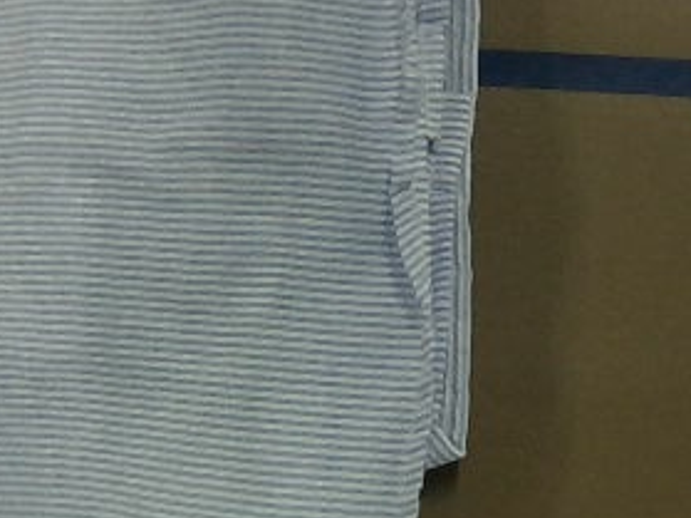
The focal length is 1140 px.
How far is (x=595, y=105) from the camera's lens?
298 millimetres

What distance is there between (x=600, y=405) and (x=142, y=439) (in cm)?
11.8

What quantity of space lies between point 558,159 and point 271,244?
0.254 feet

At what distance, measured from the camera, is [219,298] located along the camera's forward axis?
29.8 cm

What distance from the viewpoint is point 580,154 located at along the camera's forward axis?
297mm

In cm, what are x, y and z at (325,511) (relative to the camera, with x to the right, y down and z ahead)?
(-0.5, 6.3, 28.4)

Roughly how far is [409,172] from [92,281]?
87 millimetres

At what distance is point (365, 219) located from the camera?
293 mm

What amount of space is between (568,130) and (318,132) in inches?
2.55

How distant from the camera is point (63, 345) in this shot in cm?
30.3

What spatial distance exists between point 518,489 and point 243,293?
8.6cm

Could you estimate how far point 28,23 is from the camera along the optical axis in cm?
32.7

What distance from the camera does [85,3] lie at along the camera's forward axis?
0.325 meters

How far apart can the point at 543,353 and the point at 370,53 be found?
88 mm

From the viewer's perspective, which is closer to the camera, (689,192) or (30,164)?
(689,192)

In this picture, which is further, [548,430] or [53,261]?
[53,261]

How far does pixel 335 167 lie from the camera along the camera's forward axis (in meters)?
0.295

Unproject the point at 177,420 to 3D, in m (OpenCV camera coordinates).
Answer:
(-0.043, 0.041, 0.297)

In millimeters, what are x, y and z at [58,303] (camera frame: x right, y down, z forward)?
(-74, 12, 305)

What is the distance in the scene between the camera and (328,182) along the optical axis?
0.295m
